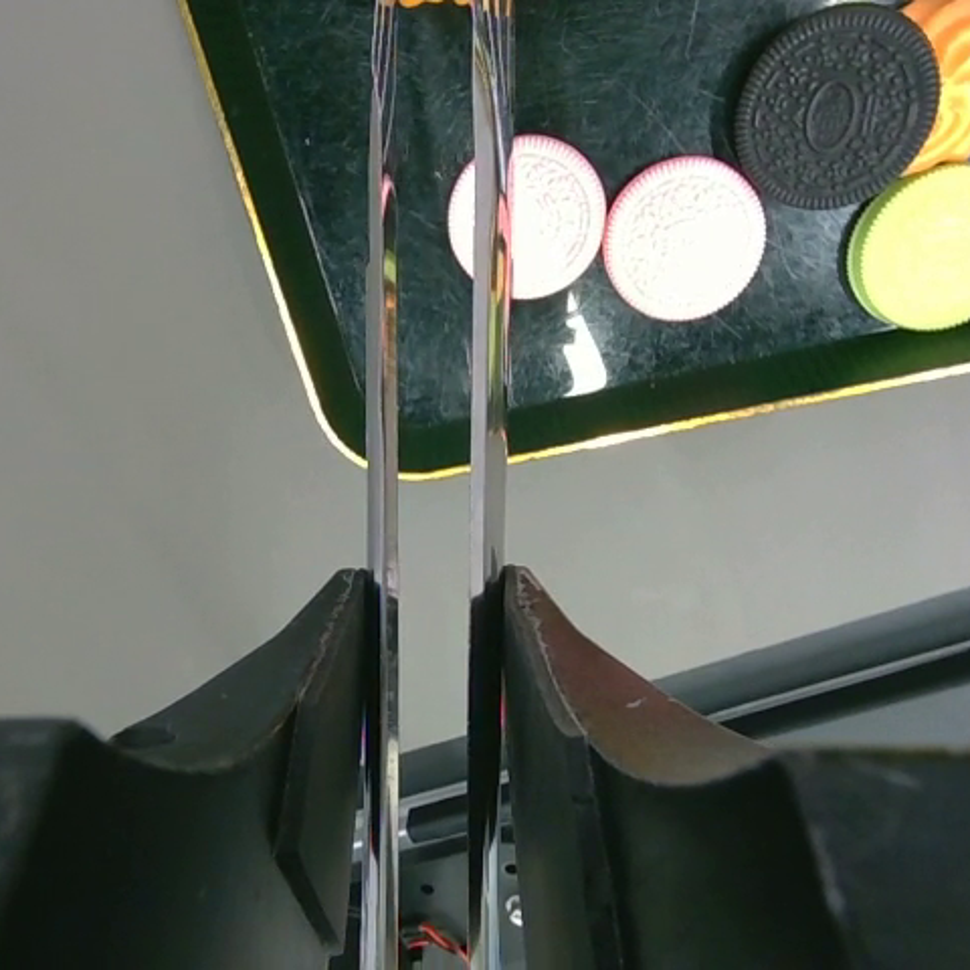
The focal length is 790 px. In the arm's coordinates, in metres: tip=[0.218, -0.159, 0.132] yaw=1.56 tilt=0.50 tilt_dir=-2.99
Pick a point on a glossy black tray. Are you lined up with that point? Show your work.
Glossy black tray: pixel (631, 79)
Spot straight below the gripper: (469, 409)
Error right in the picture ≈ 0.043 m
Error up in the picture ≈ 0.096 m
Picture right, in the arm's axes = (cos(yaw), sin(yaw)) = (cos(1.56), sin(1.56)) = (0.011, 1.000)
Picture up, in the arm's axes = (-sin(yaw), cos(yaw)) = (-1.000, 0.011)
Move = error right * picture right + error up * picture up = 0.043 * (0.011, 1.000) + 0.096 * (-1.000, 0.011) = (-0.096, 0.044) m
New position = tip + move = (0.218, -0.159) + (-0.096, 0.044) = (0.122, -0.115) m
Distance to move = sqrt((-0.096)^2 + 0.044^2) = 0.106 m
Lined up (within 0.02 m)? 0.106 >= 0.02, so no
